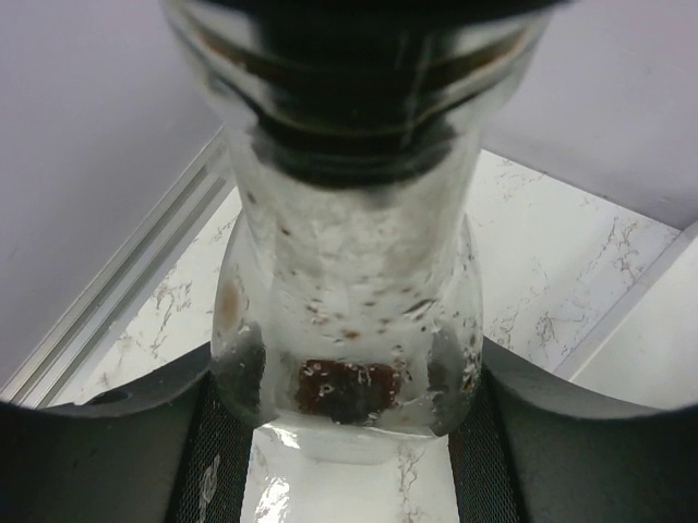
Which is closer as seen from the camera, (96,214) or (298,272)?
(298,272)

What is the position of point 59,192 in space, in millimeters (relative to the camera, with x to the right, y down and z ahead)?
(-191, -46, 274)

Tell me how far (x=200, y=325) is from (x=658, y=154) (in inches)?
12.88

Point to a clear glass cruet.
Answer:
[349, 294]

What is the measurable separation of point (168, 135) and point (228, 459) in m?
0.303

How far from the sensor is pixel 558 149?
0.322m

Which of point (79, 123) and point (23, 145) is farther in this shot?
point (79, 123)

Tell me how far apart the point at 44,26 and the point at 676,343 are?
0.412m

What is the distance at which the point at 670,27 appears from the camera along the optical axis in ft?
0.742

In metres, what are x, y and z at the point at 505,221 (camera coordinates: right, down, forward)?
(0.110, -0.030, 0.311)

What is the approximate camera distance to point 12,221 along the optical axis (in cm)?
25.4

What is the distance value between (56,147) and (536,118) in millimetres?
321

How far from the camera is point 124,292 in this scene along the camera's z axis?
30.2 cm

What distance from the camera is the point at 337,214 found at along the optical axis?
62mm

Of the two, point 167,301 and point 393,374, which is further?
point 167,301

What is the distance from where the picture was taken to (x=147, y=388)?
8.2cm

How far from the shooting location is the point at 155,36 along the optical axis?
0.288 metres

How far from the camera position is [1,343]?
279 mm
